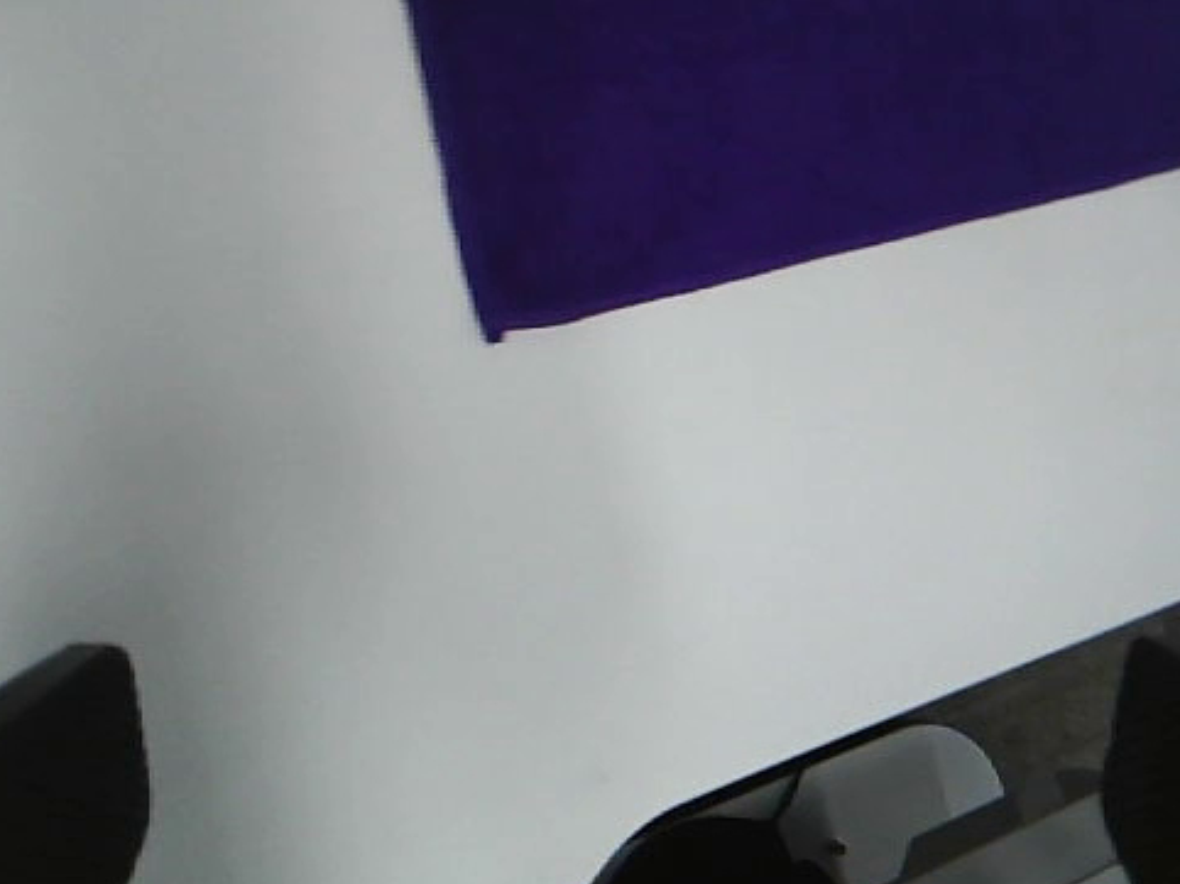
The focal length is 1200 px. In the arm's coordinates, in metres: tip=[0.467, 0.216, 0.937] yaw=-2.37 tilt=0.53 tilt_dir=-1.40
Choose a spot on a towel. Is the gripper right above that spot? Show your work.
Towel: at (855, 77)
Where the gripper would land: (374, 586)
Gap right in the image ≈ 0.136 m
Gap up in the image ≈ 0.145 m
Image right, in the arm's axes = (cos(yaw), sin(yaw)) = (cos(-2.37), sin(-2.37)) = (-0.717, -0.697)
Image up, in the arm's axes = (-sin(yaw), cos(yaw)) = (0.697, -0.717)
Move = gap right * image right + gap up * image up = 0.136 * (-0.717, -0.697) + 0.145 * (0.697, -0.717) = (0.004, -0.199) m
Target = tip + move = (0.467, 0.216) + (0.004, -0.199) = (0.471, 0.017) m
Distance to move = sqrt(0.004^2 + (-0.199)^2) = 0.199 m
Lined up (within 0.02 m)? 0.199 >= 0.02, so no
